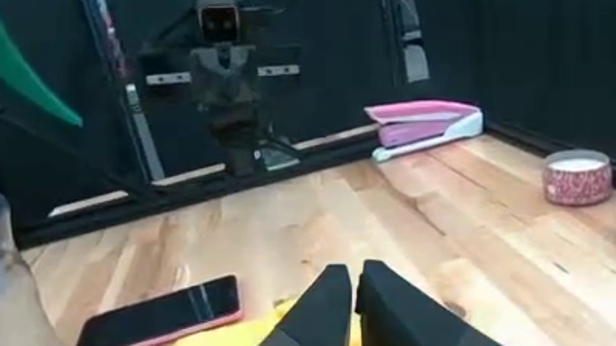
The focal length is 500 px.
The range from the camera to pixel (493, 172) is sixty-two centimetres.
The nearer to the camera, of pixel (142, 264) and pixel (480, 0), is pixel (142, 264).
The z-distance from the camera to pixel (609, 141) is one hundred seventy-seven centimetres.
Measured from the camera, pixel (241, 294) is forty-seven centimetres away.
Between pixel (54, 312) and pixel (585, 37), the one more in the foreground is pixel (54, 312).
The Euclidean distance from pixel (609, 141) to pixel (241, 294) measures one hundred seventy-three centimetres.
